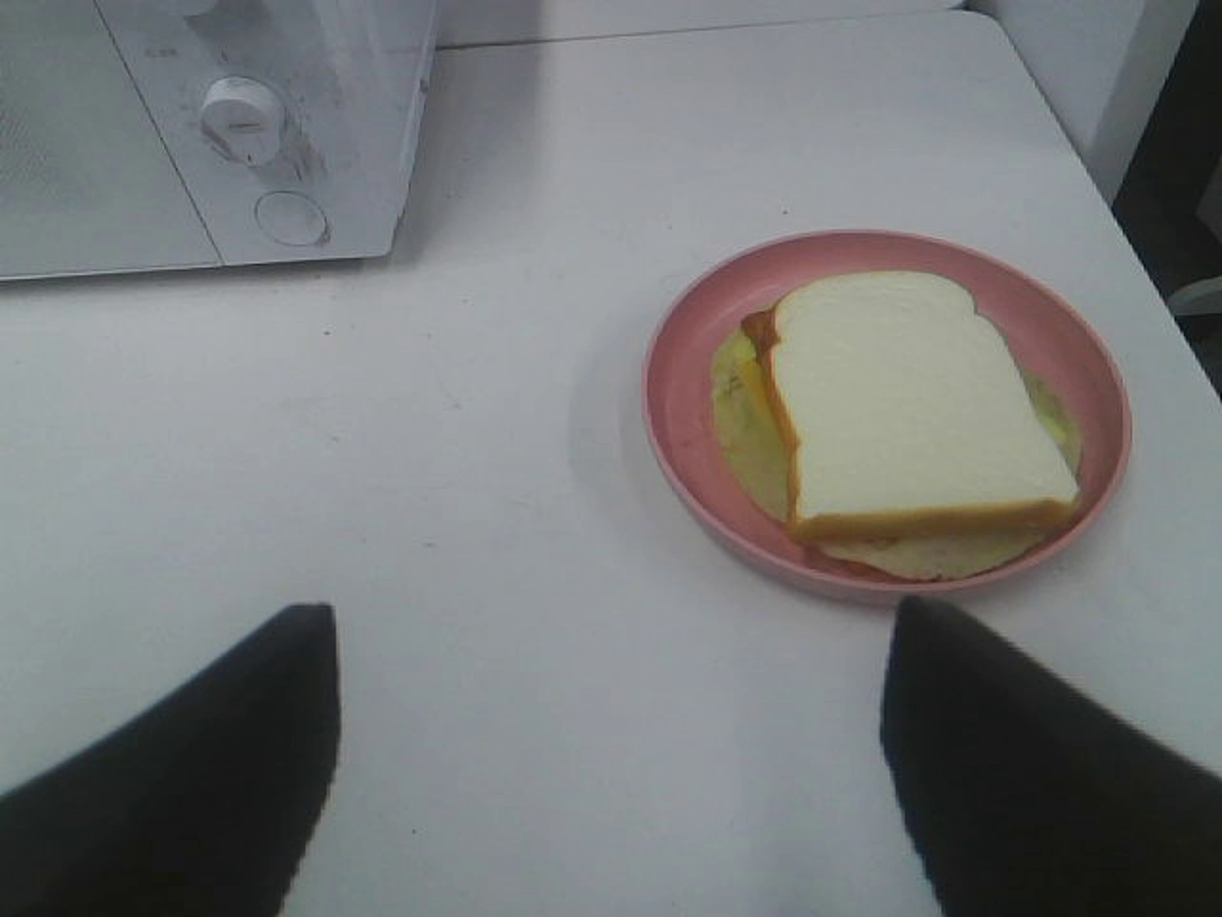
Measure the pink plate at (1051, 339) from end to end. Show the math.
Physical size ≈ 20.0 cm
Endpoints: (646, 417), (1129, 417)
Size in the image = 1129 - 646 = 483 px
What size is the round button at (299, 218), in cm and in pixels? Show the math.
Physical size ≈ 3.5 cm
Endpoints: (256, 218), (325, 218)
Size in the image = 325 - 256 = 69 px
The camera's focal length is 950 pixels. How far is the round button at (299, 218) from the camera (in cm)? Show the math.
Depth = focal length * physical size / size in the image = 950 * 3.5 / 69 = 48.2 cm
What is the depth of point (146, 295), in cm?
54.4
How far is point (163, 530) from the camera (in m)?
0.435
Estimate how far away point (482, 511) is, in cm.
42.9
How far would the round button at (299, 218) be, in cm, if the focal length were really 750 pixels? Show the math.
Depth = focal length * physical size / size in the image = 750 * 3.5 / 69 = 38.0 cm
